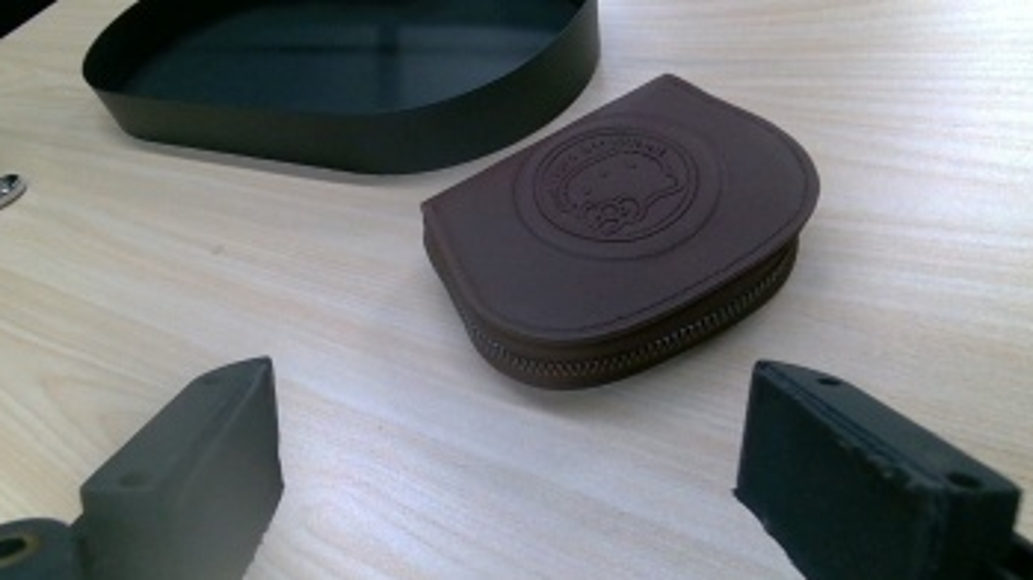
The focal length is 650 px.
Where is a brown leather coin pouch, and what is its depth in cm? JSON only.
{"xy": [611, 244], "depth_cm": 17.9}
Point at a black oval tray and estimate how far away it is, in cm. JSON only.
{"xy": [350, 84], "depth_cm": 32.3}
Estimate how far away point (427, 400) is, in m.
0.194
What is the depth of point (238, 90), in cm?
35.2
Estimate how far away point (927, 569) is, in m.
0.065
